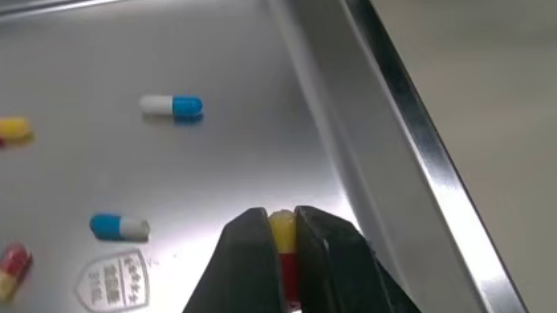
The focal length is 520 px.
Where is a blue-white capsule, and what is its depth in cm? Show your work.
Pixel: (108, 226)
Edges: (90, 226), (148, 228)
Size in pixels = √((148 − 90)² + (228 − 226)²) = 58 px
Physical size ≈ 1.9 cm
Depth = focal length × physical size / size in pixels = 520 × 1.9 / 58 = 17.0 cm
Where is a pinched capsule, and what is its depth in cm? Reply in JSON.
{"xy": [4, 279], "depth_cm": 16.4}
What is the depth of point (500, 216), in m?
0.176
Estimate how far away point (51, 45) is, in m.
0.215
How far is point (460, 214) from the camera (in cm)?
15.2
